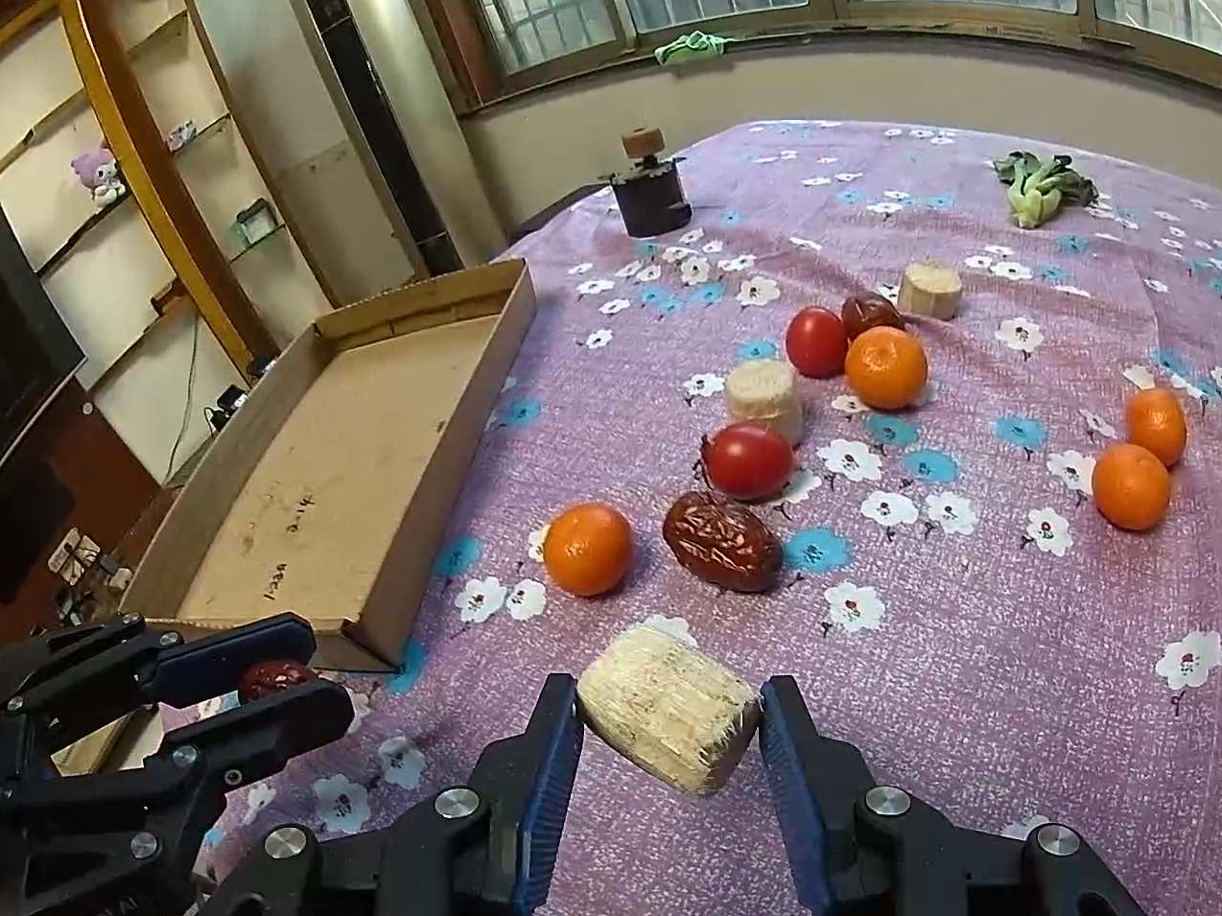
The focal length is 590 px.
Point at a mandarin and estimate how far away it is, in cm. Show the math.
Position in the image: (590, 542)
Edge pixels: (588, 503), (588, 596)
Apparent span = 596 - 503 = 93 px
Real span ~ 3.3 cm
Depth = focal length * real span / apparent span = 590 * 3.3 / 93 = 20.9 cm
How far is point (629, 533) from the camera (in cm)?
21.2
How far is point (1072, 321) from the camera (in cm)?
24.9
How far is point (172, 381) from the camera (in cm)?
147.3
